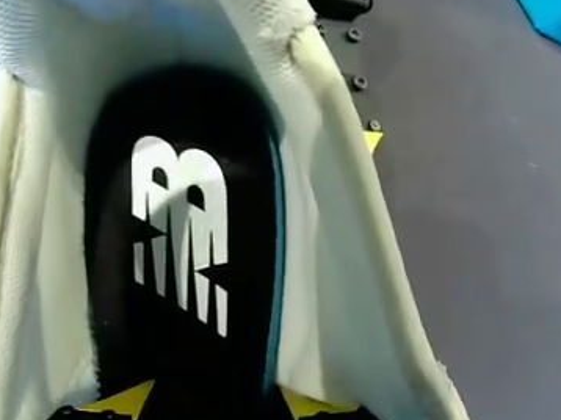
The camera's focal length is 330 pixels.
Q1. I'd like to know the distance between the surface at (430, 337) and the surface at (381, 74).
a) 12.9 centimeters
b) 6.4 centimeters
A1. a

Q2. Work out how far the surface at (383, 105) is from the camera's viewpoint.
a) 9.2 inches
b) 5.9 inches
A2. b

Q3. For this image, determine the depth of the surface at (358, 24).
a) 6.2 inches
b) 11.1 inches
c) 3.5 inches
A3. a

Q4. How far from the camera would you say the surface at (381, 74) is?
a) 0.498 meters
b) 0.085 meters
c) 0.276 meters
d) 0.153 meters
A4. d

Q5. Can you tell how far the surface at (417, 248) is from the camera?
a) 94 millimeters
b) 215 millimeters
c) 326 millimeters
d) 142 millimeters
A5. d

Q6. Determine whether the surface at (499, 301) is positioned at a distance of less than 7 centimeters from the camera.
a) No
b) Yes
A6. a

